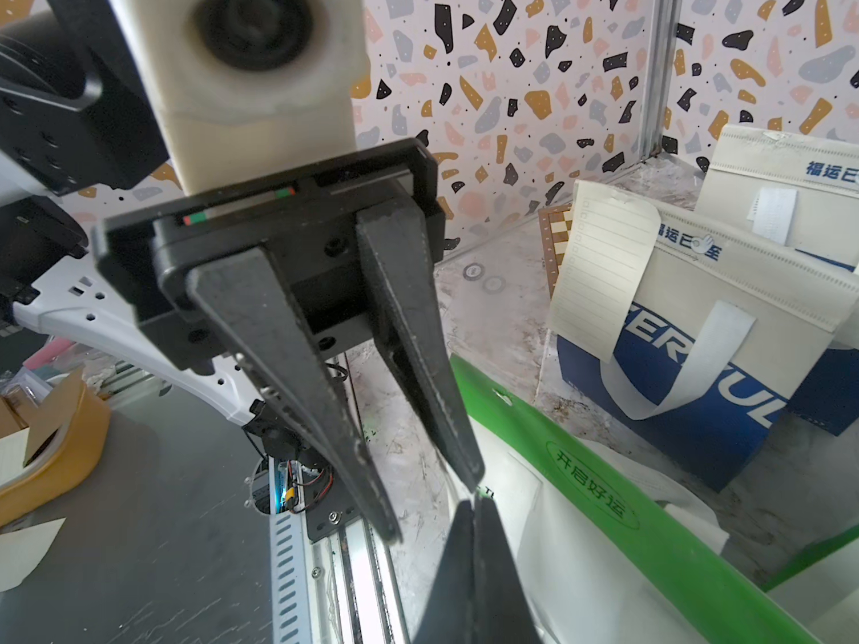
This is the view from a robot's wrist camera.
Width-wise, the cream ruled receipt @ x=616, y=221 comes in at 6.7cm.
The real-world length of the cream ruled receipt @ x=616, y=221 comes to approximately 13.5cm.
